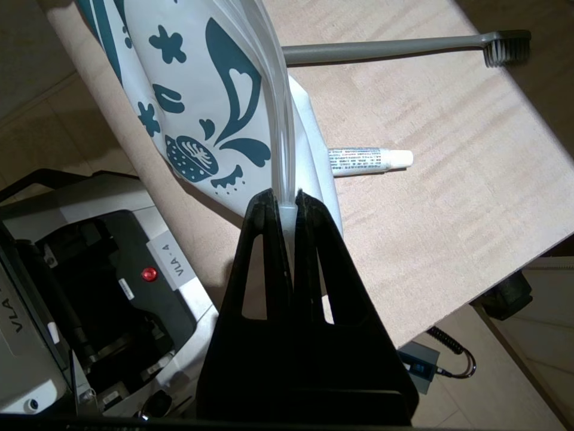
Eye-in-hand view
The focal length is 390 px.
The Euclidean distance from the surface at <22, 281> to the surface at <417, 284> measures 36.6 cm.
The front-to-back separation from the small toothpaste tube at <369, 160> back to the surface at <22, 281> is 15.2 cm.
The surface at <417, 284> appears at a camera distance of 21.1 cm.
